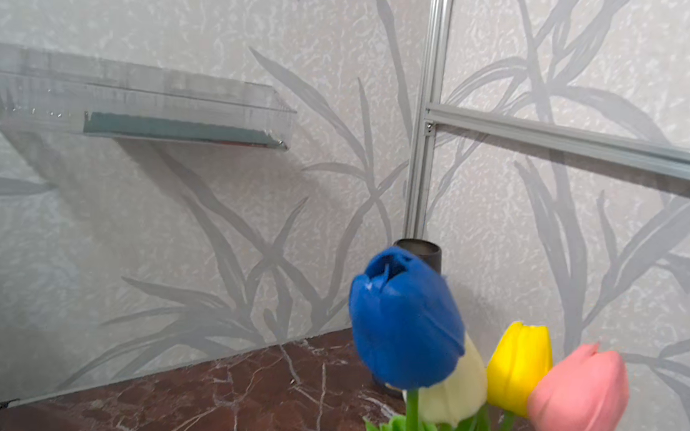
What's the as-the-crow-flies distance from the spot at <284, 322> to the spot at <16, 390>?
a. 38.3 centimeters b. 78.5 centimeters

a. 38.3 centimeters

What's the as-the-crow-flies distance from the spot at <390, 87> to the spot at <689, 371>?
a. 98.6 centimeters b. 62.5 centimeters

b. 62.5 centimeters

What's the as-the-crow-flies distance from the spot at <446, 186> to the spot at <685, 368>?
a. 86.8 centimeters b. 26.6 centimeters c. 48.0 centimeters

c. 48.0 centimeters

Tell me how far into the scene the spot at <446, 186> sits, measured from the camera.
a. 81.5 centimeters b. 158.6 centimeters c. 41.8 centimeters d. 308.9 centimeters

a. 81.5 centimeters

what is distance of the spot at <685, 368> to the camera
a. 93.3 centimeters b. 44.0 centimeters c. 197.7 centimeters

b. 44.0 centimeters

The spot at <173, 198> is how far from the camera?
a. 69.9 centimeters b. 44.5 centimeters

a. 69.9 centimeters

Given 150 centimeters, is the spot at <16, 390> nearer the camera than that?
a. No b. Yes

b. Yes

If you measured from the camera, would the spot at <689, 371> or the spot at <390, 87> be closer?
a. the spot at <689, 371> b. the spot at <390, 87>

a. the spot at <689, 371>

